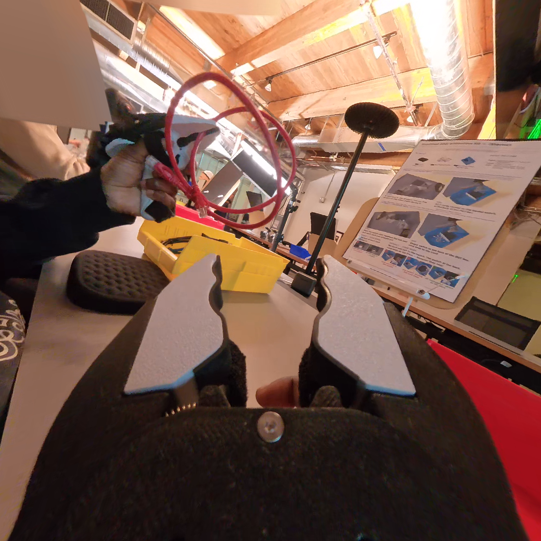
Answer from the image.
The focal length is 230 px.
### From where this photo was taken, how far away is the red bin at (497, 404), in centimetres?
27.9 cm

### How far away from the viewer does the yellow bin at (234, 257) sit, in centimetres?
45.8 cm

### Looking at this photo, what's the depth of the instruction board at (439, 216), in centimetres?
56.2 cm

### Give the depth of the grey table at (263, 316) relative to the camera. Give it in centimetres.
44.5 cm

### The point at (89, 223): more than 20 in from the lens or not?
no

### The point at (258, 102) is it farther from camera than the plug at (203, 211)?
yes

